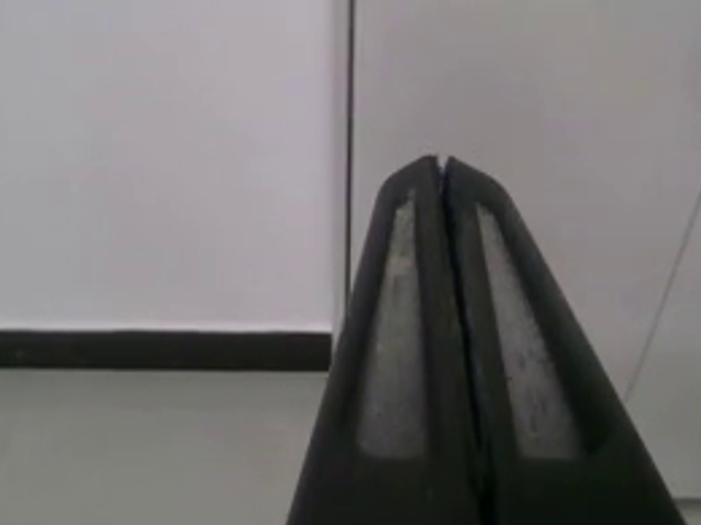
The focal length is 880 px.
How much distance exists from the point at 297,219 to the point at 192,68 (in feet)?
0.655

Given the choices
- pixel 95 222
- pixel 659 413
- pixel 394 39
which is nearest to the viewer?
pixel 394 39

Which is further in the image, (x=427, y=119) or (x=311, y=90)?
(x=311, y=90)

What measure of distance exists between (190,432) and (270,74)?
0.436 metres

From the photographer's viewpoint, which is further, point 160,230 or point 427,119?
point 160,230

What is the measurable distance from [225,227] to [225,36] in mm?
226

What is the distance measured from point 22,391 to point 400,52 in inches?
29.56

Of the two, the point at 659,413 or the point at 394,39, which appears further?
the point at 659,413

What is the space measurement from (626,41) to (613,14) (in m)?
0.020

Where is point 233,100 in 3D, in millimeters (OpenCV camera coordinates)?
(-107, -149, 806)

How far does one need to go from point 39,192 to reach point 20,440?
11.74 inches

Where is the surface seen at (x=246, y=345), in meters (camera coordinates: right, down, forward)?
(-0.119, 0.095, 1.031)

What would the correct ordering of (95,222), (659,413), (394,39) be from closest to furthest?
(394,39)
(659,413)
(95,222)

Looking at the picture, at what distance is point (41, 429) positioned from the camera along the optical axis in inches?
39.78

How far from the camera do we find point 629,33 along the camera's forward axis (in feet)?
1.538

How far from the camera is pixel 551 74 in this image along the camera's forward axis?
484 mm

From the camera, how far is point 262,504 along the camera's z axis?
95.4cm

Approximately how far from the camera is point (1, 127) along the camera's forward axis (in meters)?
0.829

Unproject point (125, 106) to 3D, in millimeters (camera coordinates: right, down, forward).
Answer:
(-206, -144, 811)

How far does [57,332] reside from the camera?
1.019 metres

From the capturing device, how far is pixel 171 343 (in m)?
1.031

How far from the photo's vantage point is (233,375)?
41.70 inches

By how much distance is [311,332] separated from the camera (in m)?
1.026
